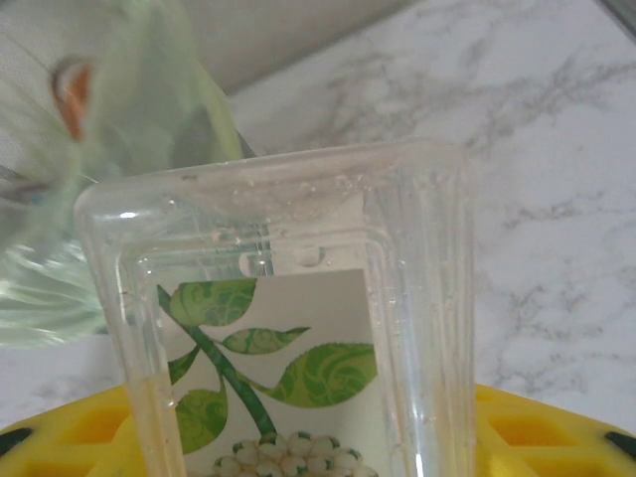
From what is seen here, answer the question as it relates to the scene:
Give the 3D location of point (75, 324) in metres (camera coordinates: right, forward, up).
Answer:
(-0.140, 0.223, -0.048)

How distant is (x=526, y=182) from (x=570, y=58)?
0.529 ft

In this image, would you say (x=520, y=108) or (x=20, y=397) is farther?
(x=20, y=397)

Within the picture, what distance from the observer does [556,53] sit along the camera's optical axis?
43.8cm

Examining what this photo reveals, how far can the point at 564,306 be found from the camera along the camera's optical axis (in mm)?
347

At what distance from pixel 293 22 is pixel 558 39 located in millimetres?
338

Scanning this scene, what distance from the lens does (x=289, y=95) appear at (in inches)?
21.55

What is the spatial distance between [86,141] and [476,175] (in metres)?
0.37

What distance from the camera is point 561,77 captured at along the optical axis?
42.5cm

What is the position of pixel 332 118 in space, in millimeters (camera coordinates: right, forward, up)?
(19, 509, 160)

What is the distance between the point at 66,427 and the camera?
6.4 cm

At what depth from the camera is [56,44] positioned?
1.064ft

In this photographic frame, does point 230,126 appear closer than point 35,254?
No

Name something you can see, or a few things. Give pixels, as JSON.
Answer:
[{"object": "clear bottle", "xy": [288, 328]}]

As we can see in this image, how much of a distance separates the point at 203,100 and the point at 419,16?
0.42m

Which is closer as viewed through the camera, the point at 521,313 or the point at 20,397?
the point at 521,313

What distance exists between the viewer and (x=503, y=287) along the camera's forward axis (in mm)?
370

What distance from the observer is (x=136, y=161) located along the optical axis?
0.569ft
